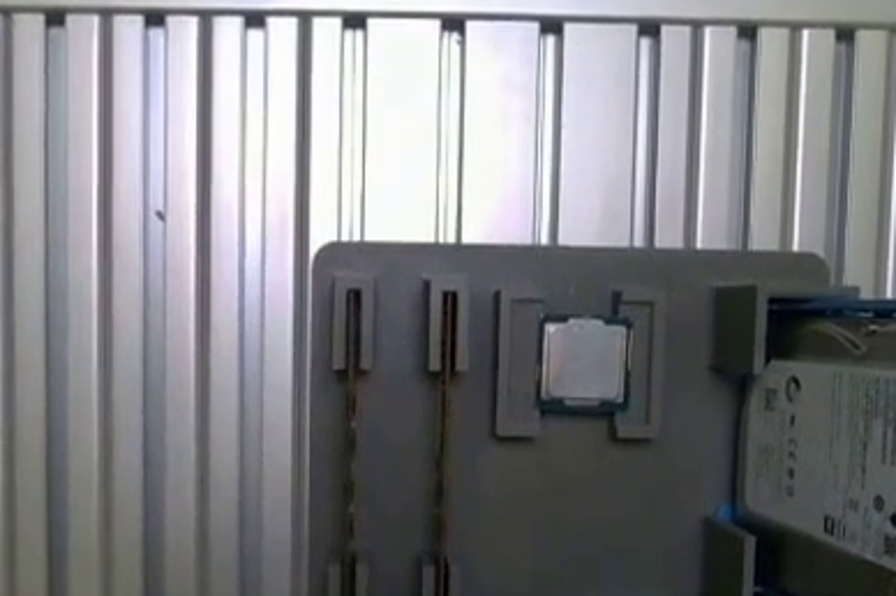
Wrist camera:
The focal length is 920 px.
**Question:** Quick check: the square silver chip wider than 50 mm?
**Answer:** No.

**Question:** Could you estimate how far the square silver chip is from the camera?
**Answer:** Depth: 350 mm.

